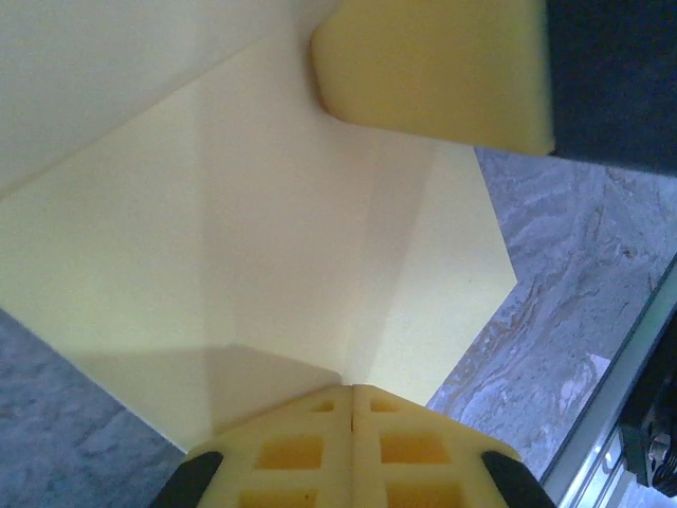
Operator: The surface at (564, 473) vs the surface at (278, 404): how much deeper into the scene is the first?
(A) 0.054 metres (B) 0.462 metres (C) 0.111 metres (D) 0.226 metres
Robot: C
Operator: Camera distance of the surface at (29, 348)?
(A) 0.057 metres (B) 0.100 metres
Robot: A
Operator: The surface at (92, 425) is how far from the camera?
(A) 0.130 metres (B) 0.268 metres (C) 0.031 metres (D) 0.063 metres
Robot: D
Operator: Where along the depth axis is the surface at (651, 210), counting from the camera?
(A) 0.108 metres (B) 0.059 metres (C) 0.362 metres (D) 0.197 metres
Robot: D
